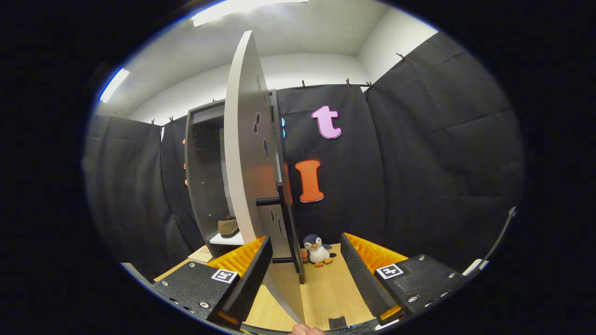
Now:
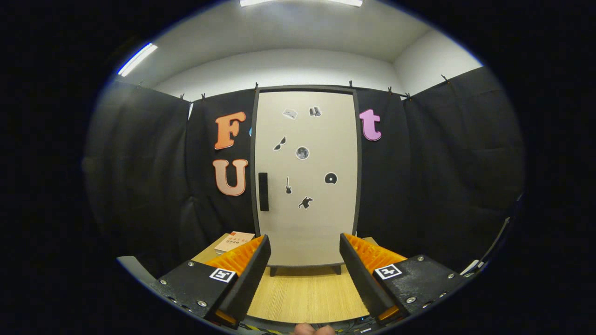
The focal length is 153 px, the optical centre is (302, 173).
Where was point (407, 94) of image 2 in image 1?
[368, 83]
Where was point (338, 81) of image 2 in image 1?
[295, 84]
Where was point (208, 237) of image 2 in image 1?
[192, 249]
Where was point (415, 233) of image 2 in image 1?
[402, 233]
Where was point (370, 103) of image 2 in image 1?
[325, 100]
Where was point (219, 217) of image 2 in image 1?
[200, 231]
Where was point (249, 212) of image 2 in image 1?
hidden
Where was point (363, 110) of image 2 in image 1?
[317, 108]
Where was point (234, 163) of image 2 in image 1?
hidden
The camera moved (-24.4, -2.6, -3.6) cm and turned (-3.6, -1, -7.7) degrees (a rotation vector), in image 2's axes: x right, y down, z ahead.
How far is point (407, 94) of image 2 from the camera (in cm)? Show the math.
Match in image 1: (368, 83)
Lens distortion: too large to triangulate
Depth ≈ 89.8 cm
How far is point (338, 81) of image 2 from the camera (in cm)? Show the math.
Match in image 1: (295, 84)
Lens distortion: too large to triangulate
Depth ≈ 112.5 cm
